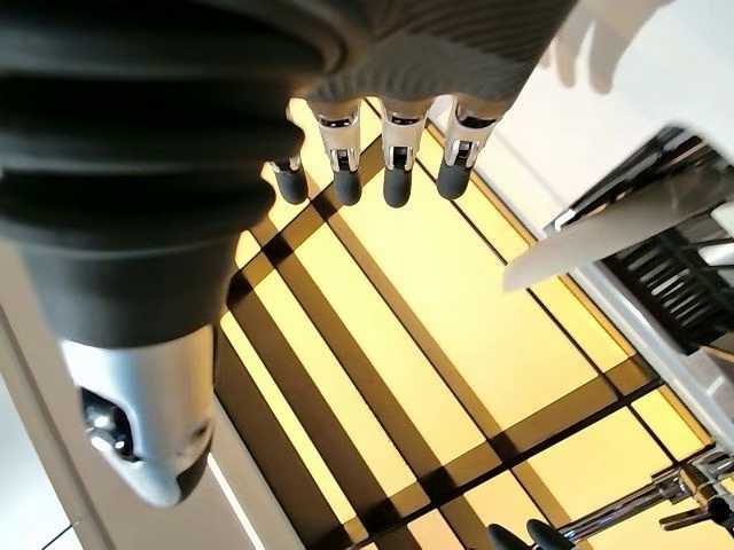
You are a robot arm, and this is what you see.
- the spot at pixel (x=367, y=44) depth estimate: 6.3 cm.
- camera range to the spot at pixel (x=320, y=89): 8.5 cm.
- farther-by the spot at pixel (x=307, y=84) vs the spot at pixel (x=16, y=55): 2.2 cm.
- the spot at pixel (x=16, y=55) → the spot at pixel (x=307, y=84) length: 3.9 cm.
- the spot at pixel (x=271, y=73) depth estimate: 5.3 cm.
